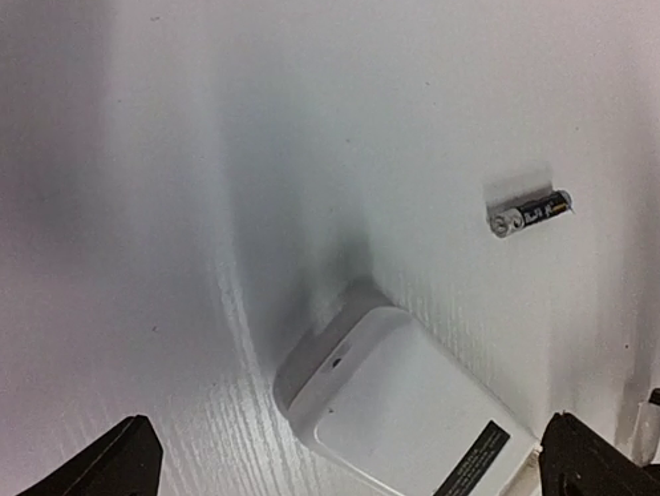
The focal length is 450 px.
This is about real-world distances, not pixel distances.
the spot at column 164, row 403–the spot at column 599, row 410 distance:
9 inches
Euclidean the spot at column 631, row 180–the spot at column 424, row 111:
6 inches
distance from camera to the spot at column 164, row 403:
5 inches
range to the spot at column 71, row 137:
4 inches
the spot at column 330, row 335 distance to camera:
6 inches
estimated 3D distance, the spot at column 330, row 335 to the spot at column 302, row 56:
4 inches
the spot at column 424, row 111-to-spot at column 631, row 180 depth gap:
2 inches
